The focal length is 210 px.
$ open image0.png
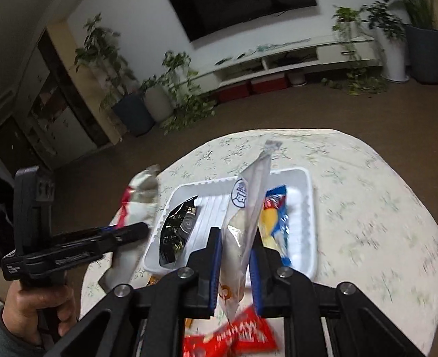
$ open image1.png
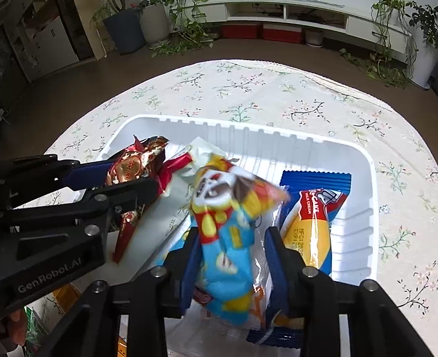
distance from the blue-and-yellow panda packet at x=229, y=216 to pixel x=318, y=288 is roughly 2.2in
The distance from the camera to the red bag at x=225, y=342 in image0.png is 6.7in.
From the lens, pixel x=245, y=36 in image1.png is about 61.5in away.
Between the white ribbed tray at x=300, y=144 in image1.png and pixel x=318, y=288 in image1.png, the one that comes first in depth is pixel x=318, y=288 in image1.png.
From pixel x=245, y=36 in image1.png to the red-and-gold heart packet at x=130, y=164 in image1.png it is 75.9in.
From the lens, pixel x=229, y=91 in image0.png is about 79.0in away.
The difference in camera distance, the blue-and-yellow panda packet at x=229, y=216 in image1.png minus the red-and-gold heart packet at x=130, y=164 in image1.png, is -1.4in.
